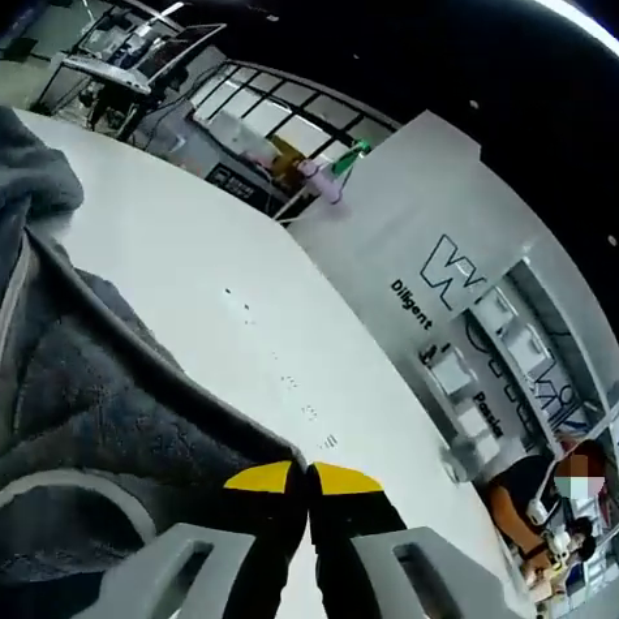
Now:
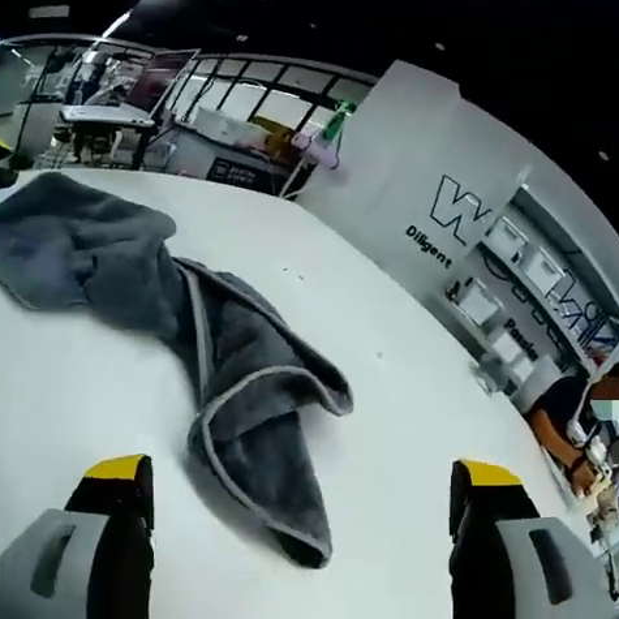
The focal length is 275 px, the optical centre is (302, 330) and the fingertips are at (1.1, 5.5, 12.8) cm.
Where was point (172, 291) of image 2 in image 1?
out of view
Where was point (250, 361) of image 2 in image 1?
[58, 439]
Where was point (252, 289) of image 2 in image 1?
[120, 303]
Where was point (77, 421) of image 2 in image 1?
out of view
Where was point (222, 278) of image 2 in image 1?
[81, 277]
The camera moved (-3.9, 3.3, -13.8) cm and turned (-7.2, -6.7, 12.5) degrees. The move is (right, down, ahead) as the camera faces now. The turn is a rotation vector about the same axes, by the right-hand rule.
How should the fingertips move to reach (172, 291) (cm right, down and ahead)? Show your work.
Same point in image 1: out of view, so can't triangulate
Estimated depth ≈ 22.6 cm
Right of the camera ≈ -11.7 cm
Down from the camera ≈ -3.5 cm
From the fingertips = (right, down, depth) - fingertips = (-11.7, -3.5, 22.6) - (1.1, 5.5, 12.8) = (-12.8, -9.0, 9.8) cm
Is that point where the fingertips would close? no
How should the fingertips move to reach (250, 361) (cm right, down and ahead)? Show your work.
Same point in image 1: (58, 439)
Lens distortion: too large to triangulate
Estimated depth ≈ 21.8 cm
Right of the camera = (x - centre x) * depth / focal length = (250 - 302) * 21.8 / 275 = -4.1 cm
Down from the camera = (y - centre y) * depth / focal length = (361 - 330) * 21.8 / 275 = 2.5 cm
From the fingertips = (right, down, depth) - fingertips = (-4.1, 2.5, 21.8) - (1.1, 5.5, 12.8) = (-5.2, -3.0, 9.0) cm
Is that point where the fingertips would close? no
